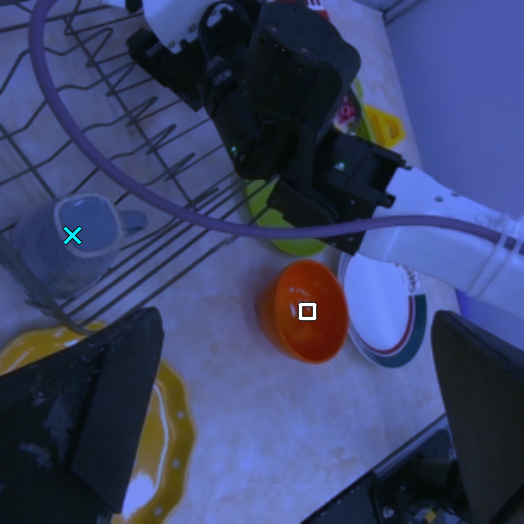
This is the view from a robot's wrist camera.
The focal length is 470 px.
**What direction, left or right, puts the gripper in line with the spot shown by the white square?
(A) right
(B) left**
A

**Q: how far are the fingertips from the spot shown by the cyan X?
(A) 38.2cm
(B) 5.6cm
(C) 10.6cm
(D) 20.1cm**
D

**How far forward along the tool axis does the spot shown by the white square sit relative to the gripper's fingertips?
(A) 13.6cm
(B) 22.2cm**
B

